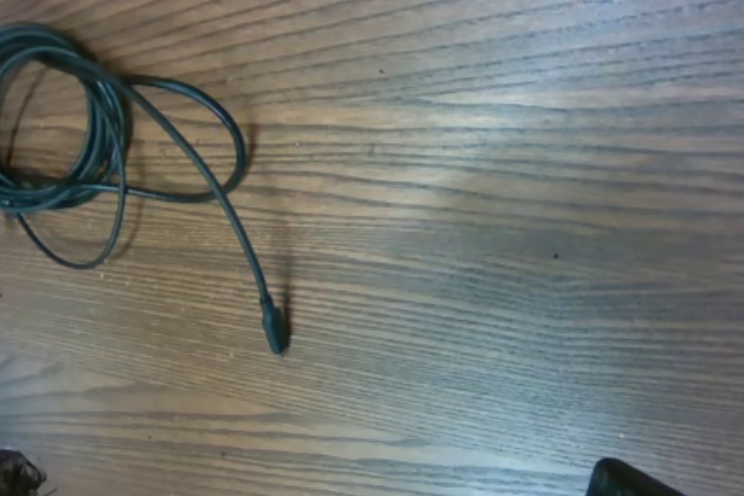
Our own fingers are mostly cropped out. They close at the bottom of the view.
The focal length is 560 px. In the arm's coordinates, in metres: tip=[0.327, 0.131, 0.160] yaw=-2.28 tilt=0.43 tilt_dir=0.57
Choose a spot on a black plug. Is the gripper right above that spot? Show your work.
Black plug: pixel (277, 330)
Where the gripper would land: (475, 251)
Error right in the image ≈ -0.097 m
Error up in the image ≈ -0.053 m
Image right, in the arm's axes = (cos(yaw), sin(yaw)) = (cos(-2.28), sin(-2.28)) = (-0.651, -0.759)
Image up, in the arm's axes = (-sin(yaw), cos(yaw)) = (0.759, -0.651)
Move = error right × image right + error up × image up = -0.097 × (-0.651, -0.759) + (-0.053) × (0.759, -0.651) = (0.023, 0.108) m
New position = tip + move = (0.327, 0.131) + (0.023, 0.108) = (0.350, 0.239) m
Distance to move = √(0.023² + 0.108²) = 0.110 m
Lined up (within 0.02 m)? 0.110 ≥ 0.02, so no
